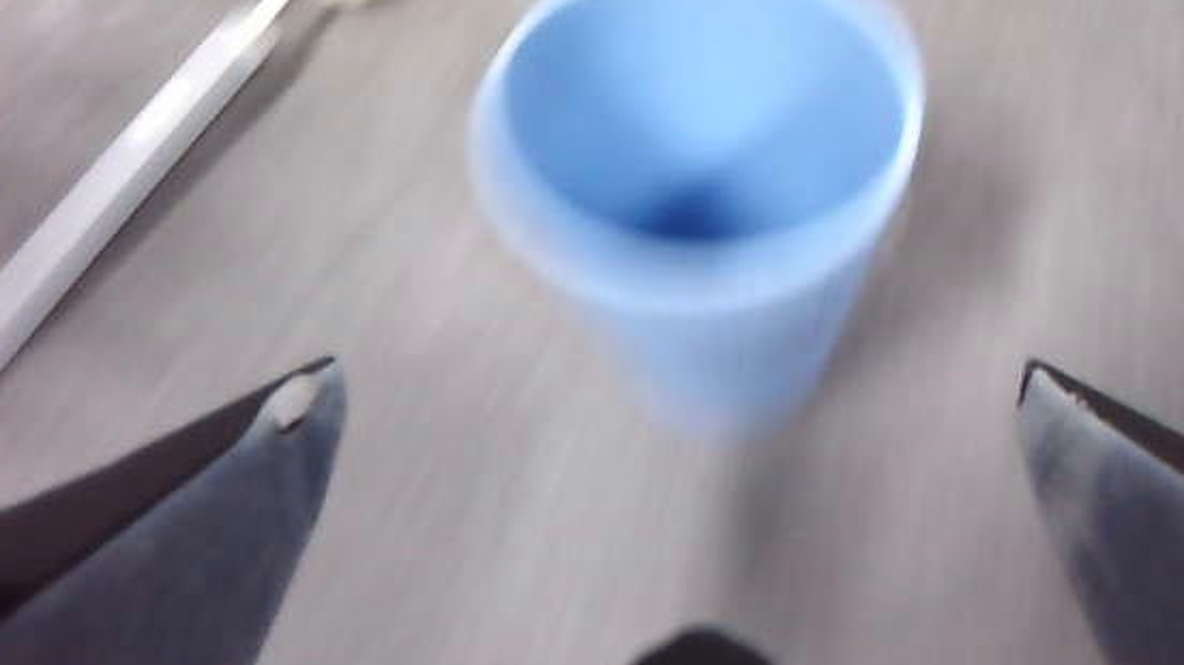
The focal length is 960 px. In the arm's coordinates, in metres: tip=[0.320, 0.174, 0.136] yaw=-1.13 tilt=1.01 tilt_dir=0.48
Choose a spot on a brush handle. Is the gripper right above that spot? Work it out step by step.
Brush handle: at (114, 187)
Where the gripper would land: (710, 607)
Error right in the image ≈ -0.187 m
Error up in the image ≈ 0.126 m
Image right, in the arm's axes = (cos(yaw), sin(yaw)) = (cos(-1.13), sin(-1.13)) = (0.427, -0.904)
Image up, in the arm's axes = (-sin(yaw), cos(yaw)) = (0.904, 0.427)
Move = error right × image right + error up × image up = -0.187 × (0.427, -0.904) + 0.126 × (0.904, 0.427) = (0.034, 0.223) m
Target = tip + move = (0.320, 0.174) + (0.034, 0.223) = (0.354, 0.397) m
Length of the move = √(0.034² + 0.223²) = 0.226 m
Lined up (within 0.02 m)? 0.226 ≥ 0.02, so no
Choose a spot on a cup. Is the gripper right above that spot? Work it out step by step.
Cup: at (696, 123)
Where the gripper would land: (710, 607)
Error right in the image ≈ 0.000 m
Error up in the image ≈ 0.087 m
Image right, in the arm's axes = (cos(yaw), sin(yaw)) = (cos(-1.13), sin(-1.13)) = (0.427, -0.904)
Image up, in the arm's axes = (-sin(yaw), cos(yaw)) = (0.904, 0.427)
Move = error right × image right + error up × image up = 0.000 × (0.427, -0.904) + 0.087 × (0.904, 0.427) = (0.079, 0.037) m
Target = tip + move = (0.320, 0.174) + (0.079, 0.037) = (0.399, 0.211) m
Length of the move = √(0.079² + 0.037²) = 0.087 m
Lined up (within 0.02 m)? 0.087 ≥ 0.02, so no
